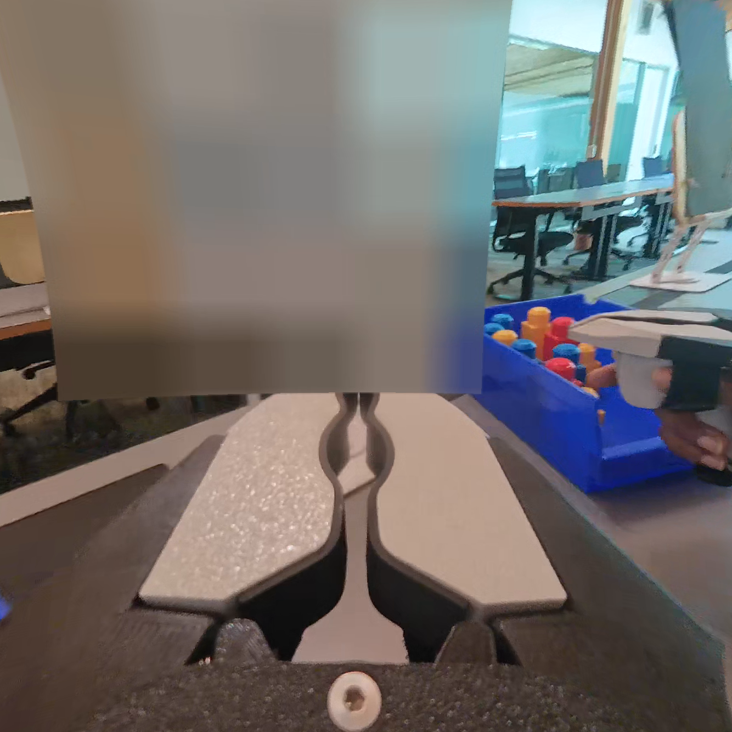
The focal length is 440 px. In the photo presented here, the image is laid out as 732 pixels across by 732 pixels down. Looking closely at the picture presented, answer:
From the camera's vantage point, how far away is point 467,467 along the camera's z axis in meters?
0.086

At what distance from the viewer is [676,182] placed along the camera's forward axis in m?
1.004

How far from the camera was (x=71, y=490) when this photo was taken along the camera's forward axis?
0.451 metres

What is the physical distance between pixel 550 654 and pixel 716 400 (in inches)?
11.10

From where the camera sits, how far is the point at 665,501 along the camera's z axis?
0.380 m

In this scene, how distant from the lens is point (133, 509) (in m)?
0.075

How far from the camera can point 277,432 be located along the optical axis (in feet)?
0.311

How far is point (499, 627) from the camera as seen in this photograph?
0.058m

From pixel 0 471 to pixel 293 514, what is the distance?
7.576 ft

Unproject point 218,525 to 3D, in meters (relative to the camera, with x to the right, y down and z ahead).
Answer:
(-0.025, 0.027, 0.072)

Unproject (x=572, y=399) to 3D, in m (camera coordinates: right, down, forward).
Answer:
(0.177, 0.031, 0.379)

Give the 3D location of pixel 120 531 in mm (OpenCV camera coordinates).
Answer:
(-40, 28, 70)

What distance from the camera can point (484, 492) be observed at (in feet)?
0.264

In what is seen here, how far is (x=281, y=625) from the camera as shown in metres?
0.067

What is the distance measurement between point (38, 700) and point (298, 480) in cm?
4.5
